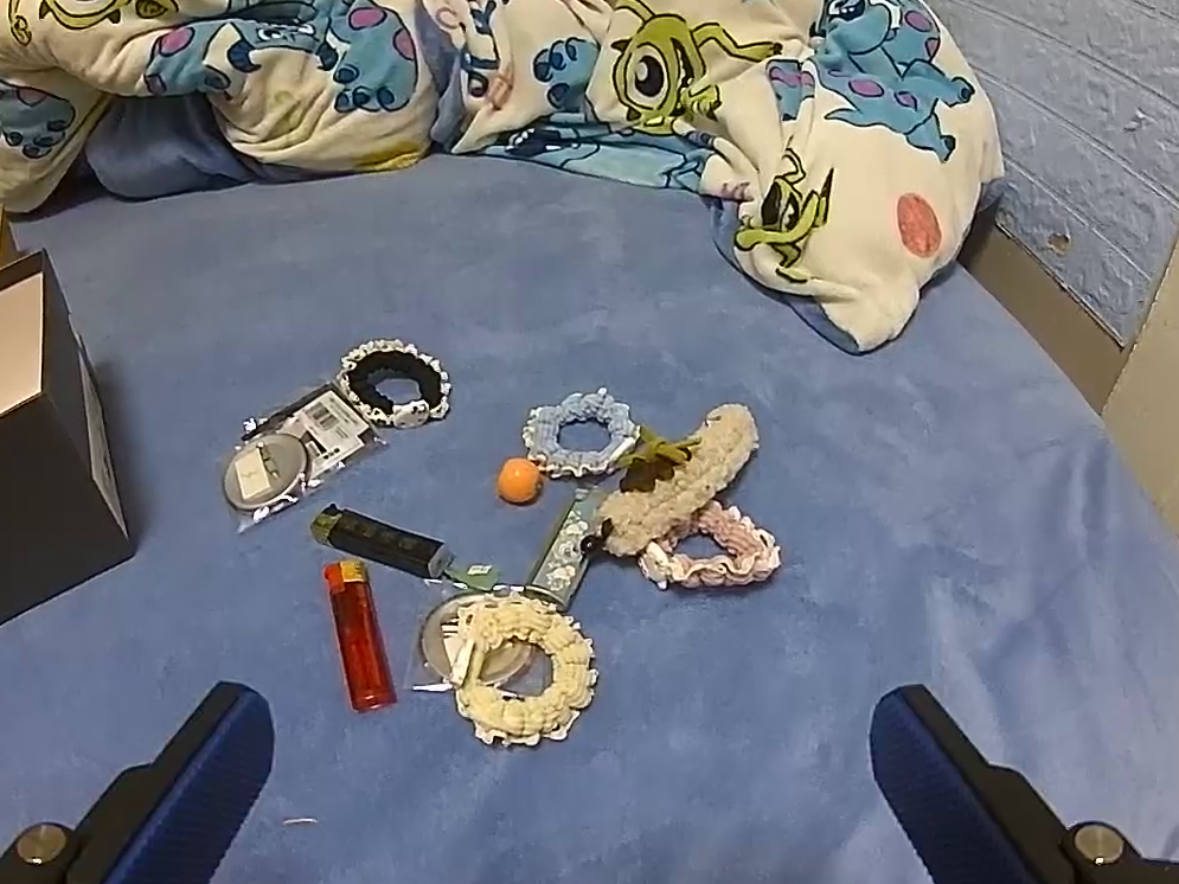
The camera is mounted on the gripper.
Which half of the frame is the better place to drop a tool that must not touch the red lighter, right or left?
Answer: right
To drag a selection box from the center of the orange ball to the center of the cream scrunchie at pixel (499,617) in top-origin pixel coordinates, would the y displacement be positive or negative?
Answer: positive
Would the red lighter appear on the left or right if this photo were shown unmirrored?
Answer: left
